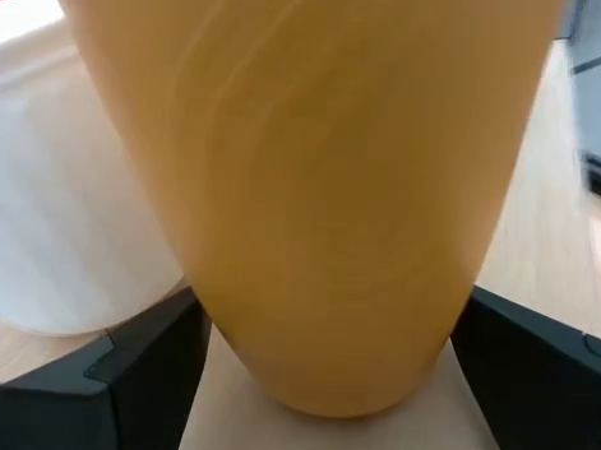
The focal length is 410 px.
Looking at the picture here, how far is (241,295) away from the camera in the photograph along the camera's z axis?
0.076 m

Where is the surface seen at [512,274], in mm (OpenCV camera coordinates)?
(65, 15, 129)

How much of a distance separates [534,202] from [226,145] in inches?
5.29

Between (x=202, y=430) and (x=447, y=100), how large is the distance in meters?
0.097

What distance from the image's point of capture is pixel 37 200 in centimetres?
9.9

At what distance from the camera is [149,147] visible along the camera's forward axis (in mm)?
61

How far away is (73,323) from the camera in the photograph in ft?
0.422

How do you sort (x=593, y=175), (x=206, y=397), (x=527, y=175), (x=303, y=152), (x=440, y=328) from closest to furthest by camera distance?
(x=303, y=152)
(x=440, y=328)
(x=206, y=397)
(x=527, y=175)
(x=593, y=175)

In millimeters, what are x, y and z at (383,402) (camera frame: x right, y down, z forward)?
(20, 42, 98)

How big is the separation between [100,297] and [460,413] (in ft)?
0.344

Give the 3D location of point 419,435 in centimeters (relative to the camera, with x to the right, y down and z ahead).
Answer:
(2.7, 4.9, 9.5)

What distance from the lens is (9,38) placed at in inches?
3.11

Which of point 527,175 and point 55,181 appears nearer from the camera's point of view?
point 55,181

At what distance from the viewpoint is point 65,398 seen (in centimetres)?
4.7

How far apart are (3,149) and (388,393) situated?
0.337 feet

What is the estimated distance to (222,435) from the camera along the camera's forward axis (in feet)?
0.338

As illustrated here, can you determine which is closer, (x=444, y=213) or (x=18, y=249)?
(x=444, y=213)

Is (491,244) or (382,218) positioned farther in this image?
(491,244)

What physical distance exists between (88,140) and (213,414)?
77mm

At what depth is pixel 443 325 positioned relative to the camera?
0.087 m

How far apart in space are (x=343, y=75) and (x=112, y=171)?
7.9cm

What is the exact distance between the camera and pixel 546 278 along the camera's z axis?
12.7 centimetres

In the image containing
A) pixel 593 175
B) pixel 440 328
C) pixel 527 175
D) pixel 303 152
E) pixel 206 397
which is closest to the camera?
pixel 303 152
